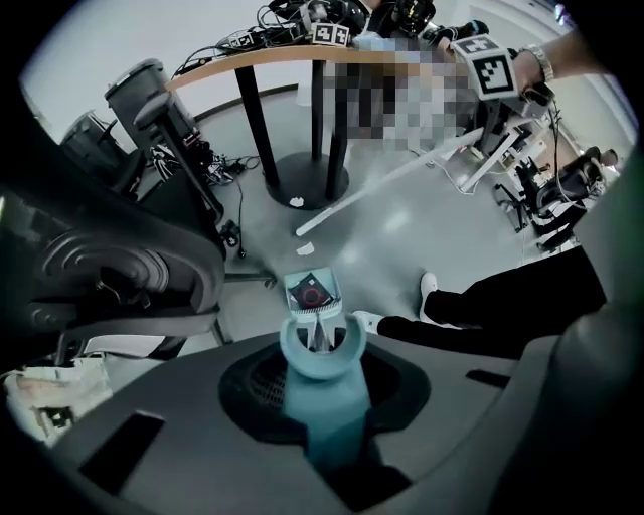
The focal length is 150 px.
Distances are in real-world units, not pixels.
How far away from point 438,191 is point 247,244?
1492mm

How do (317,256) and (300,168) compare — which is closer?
(317,256)

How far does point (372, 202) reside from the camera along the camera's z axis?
942 millimetres

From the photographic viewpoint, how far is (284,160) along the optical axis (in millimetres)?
1032

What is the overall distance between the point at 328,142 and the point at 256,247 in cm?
108.6

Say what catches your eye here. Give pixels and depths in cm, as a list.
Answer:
- teal dustpan (330,279): 76.2 cm
- white scrap (305,249): 81.0 cm

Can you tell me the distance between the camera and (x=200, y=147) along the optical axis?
2.409 ft

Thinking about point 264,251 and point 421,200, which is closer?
point 264,251

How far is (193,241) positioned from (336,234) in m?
0.698

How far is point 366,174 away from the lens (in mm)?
1028

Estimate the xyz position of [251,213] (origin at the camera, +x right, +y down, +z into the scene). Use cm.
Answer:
(-44.3, -26.2, 87.5)

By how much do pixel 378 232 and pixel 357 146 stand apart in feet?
2.847

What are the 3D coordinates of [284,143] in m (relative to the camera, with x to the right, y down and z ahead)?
(-0.330, -0.972, 1.114)

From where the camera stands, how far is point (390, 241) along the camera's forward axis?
85.7 cm

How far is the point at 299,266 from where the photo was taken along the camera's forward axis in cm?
78.4

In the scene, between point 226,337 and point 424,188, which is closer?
point 226,337

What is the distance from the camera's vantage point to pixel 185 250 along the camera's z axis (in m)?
0.226

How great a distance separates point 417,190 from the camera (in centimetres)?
101.4
